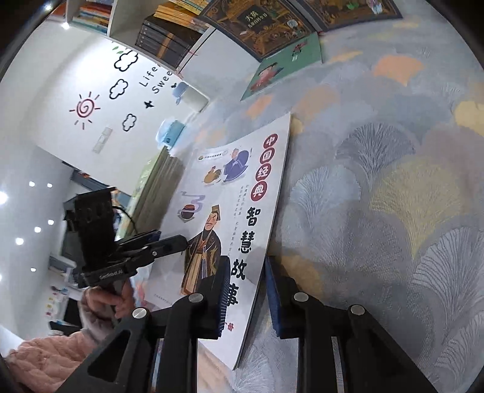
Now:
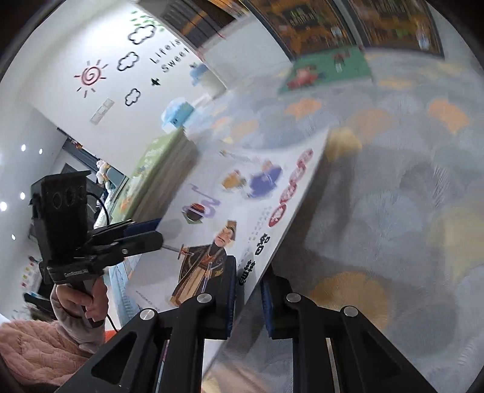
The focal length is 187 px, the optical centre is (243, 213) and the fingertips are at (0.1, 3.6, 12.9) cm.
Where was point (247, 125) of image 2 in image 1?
[217, 133]
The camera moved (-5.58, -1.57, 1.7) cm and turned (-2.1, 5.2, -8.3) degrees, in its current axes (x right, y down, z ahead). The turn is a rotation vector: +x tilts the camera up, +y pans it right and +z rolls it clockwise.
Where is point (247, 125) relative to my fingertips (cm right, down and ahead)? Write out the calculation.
Match in image 1: (217, 133)
Lens distortion: small
Without the rotation = (217, 133) rotated by (2.1, -5.2, 8.3) degrees = (212, 119)
Shift in x = 212 − 247 = -35 px
Pixels from centre = 212 − 243 = -31 px
Depth = (focal length × move right − pixels from centre × move ahead) / shift = (187 × (-5.58) − (-31) × 1.7) / (-35) = (-1043.46 − (-52.7)) / (-35) = -990.76 / (-35) = 28.3 cm
Right of the camera ≈ 0.6 cm
Down from the camera ≈ -14.5 cm
Offset = (right, down, depth) − fingertips = (0.6, -14.5, 28.3) − (0.1, 3.6, 12.9) = (0.5, -18.1, 15.4) cm
Between the fingers? no
